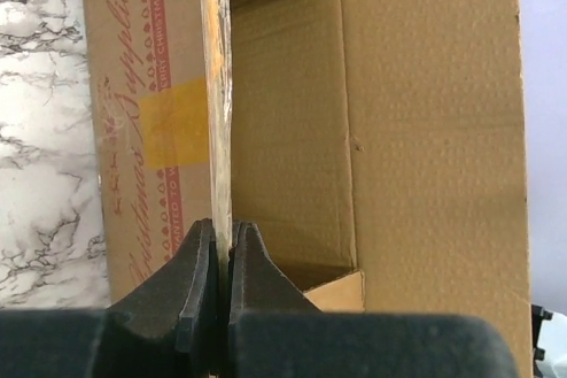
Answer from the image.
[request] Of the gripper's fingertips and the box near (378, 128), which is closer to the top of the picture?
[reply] the box near (378, 128)
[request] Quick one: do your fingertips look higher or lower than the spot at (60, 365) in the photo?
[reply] higher
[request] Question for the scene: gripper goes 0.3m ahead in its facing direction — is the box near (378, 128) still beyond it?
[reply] no
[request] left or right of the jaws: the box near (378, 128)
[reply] right
